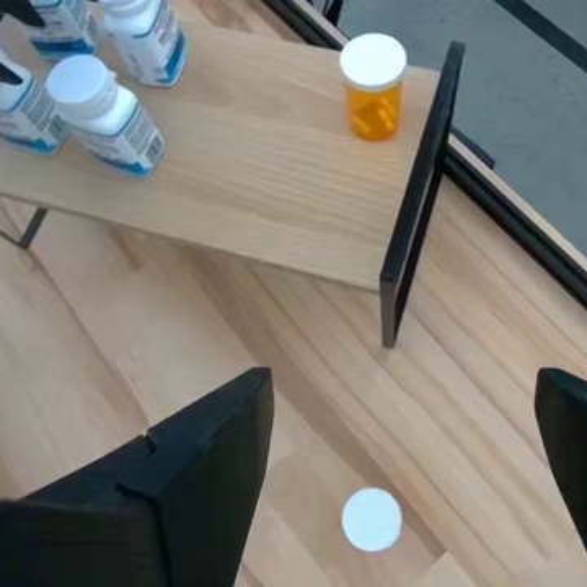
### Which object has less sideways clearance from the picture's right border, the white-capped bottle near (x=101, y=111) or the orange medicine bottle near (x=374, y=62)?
the orange medicine bottle

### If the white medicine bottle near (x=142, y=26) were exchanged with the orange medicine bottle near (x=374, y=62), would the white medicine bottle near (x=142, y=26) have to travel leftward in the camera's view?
no

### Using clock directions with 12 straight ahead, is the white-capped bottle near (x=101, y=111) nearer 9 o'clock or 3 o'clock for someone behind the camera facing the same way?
9 o'clock

